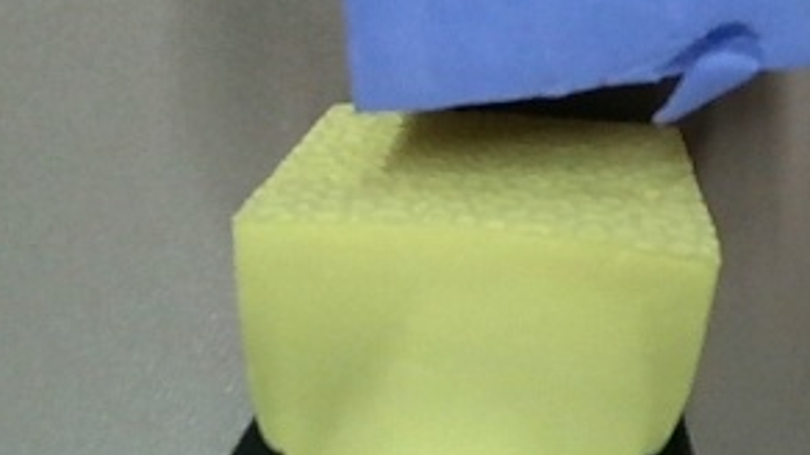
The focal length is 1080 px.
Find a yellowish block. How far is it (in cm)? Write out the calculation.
Pixel: (478, 289)
Edges: (246, 377), (681, 412)
Span in the image = sqrt((681 - 246)^2 + (412 - 377)^2) = 436 px
Real span ≈ 5.3 cm
Distance from the camera = focal length * real span / span in the image = 1080 * 5.3 / 436 = 13.1 cm
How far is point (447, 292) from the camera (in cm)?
12.8
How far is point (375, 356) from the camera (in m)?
0.130
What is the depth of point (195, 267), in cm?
19.1
